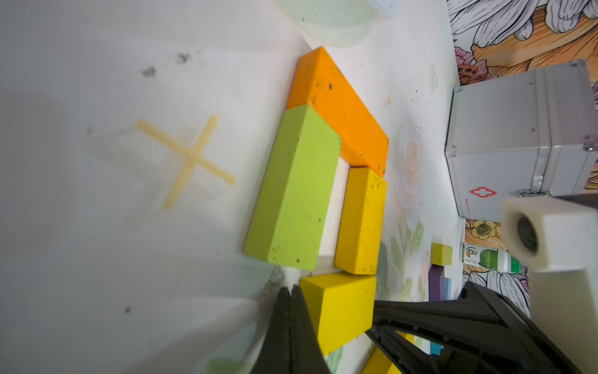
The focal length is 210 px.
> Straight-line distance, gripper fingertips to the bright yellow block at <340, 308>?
2.7 cm
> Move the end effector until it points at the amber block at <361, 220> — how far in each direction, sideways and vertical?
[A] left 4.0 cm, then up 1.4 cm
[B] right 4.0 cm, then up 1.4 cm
[B] right 4.0 cm, then up 1.4 cm
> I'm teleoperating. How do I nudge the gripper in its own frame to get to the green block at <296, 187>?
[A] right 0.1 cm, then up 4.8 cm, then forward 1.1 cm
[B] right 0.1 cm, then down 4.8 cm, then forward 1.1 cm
[A] right 0.1 cm, then up 4.8 cm, then forward 1.1 cm
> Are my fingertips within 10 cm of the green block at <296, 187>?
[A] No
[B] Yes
[B] Yes
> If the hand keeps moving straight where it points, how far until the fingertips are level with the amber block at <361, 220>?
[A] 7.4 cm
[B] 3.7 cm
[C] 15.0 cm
[B] 3.7 cm
